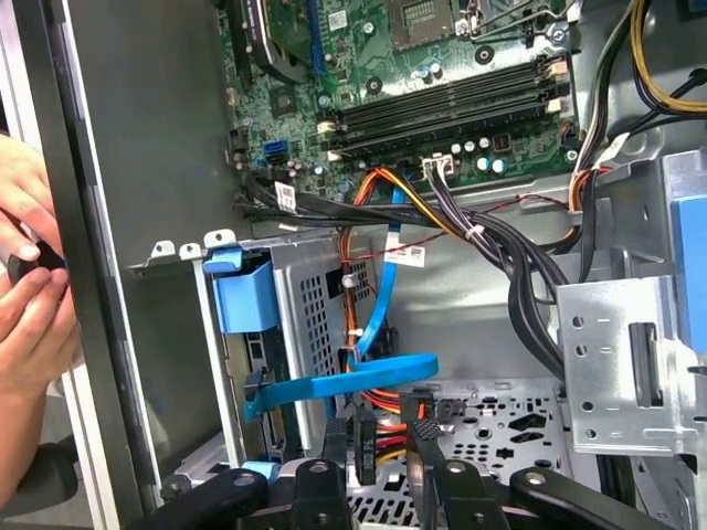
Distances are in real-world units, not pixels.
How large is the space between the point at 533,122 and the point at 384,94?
0.327ft

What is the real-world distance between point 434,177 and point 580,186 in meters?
0.083

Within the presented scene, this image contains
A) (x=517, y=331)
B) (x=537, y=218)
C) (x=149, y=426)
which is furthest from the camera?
(x=537, y=218)

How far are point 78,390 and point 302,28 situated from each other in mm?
442

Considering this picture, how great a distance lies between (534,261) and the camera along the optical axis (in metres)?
0.221

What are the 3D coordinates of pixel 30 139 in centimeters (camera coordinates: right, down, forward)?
(-33.8, -13.8, 45.8)

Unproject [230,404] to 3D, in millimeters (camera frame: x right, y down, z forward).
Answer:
(-59, 66, 214)

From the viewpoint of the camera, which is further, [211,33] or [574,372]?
[211,33]

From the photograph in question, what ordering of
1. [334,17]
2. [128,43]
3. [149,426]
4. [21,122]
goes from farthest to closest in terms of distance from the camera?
1. [21,122]
2. [334,17]
3. [128,43]
4. [149,426]

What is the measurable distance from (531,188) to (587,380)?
0.549 feet

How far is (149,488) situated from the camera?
220 mm

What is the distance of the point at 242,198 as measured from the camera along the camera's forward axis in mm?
317

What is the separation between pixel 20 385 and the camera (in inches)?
18.28

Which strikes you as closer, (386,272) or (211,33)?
(386,272)

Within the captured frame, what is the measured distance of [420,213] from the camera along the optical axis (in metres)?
0.257

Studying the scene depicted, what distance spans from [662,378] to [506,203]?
0.167m

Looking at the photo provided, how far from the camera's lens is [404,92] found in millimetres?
298

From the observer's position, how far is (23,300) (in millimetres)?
393

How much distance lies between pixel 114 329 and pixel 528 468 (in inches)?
7.56

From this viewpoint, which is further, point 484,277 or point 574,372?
point 484,277

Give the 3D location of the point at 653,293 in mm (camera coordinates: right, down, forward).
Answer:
(96, 7, 138)

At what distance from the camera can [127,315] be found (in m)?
0.213

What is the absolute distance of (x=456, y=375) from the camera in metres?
0.329
